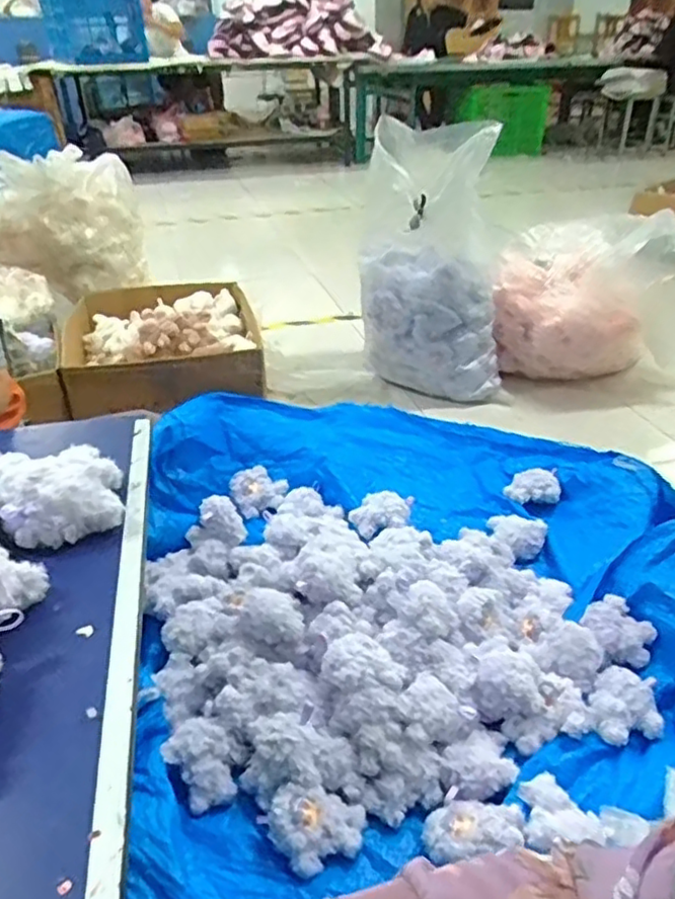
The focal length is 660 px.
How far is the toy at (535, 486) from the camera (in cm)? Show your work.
Edges: (502, 490), (561, 489)
True size: about 13.8 cm
Size in the image = sqrt((561 - 502)^2 + (490 - 489)^2) = 59 px
Distance from the camera = focal length * true size / size in the image = 660 * 13.8 / 59 = 154.4 cm
